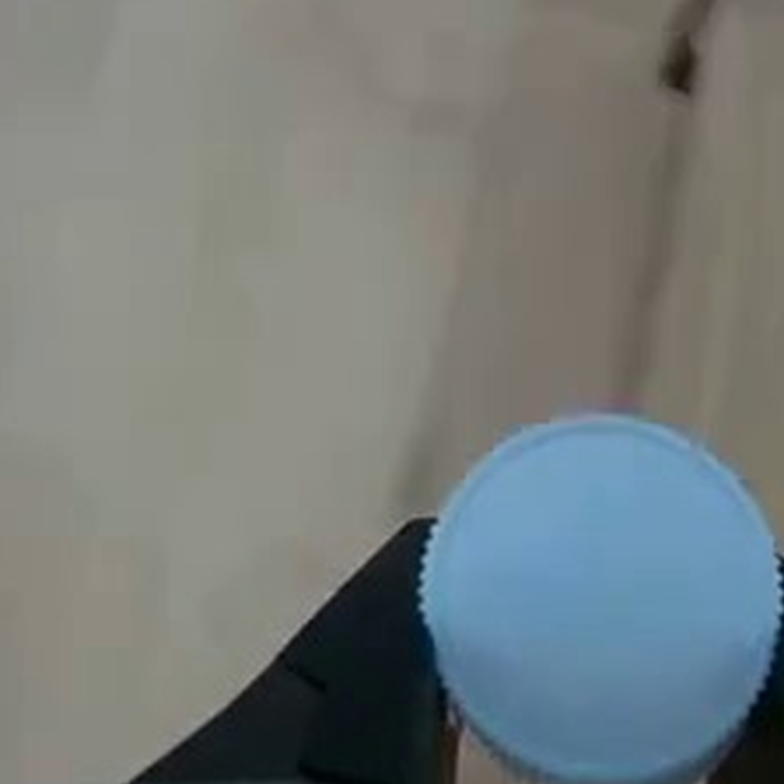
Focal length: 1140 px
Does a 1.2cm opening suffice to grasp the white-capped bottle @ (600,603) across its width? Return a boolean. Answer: False
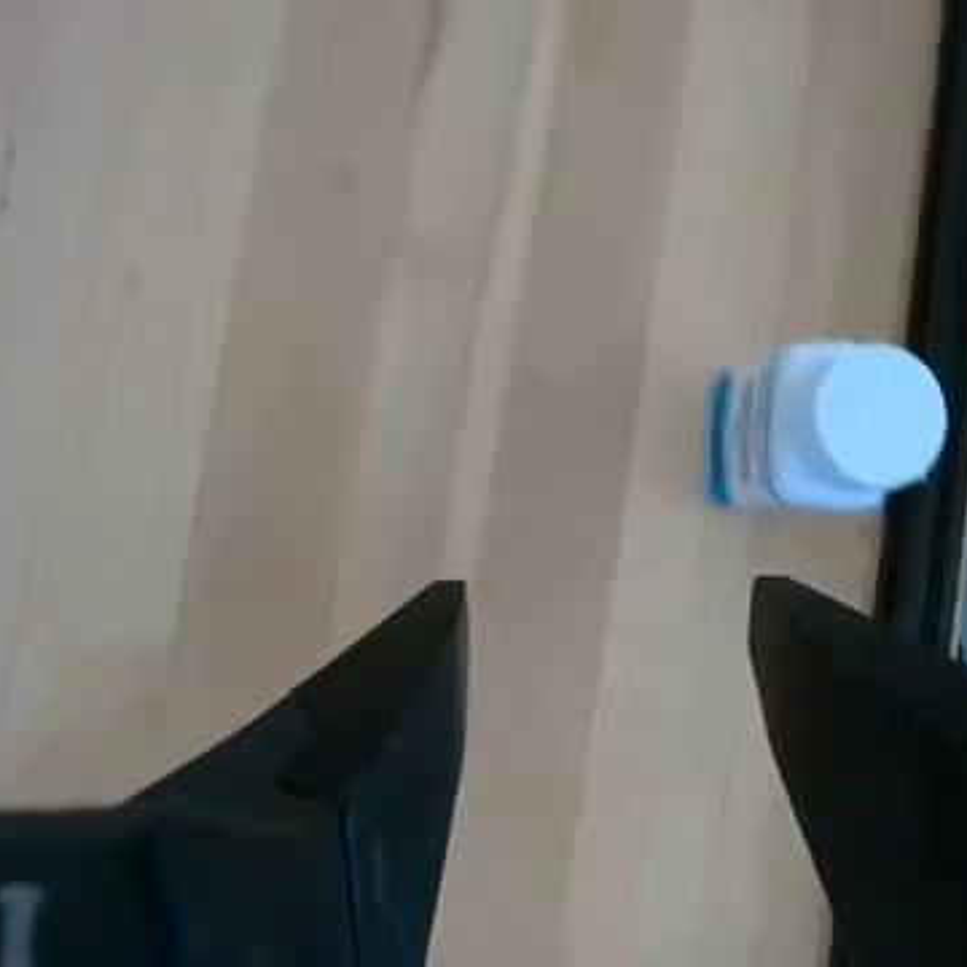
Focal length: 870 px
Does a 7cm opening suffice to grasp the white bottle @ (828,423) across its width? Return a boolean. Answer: True
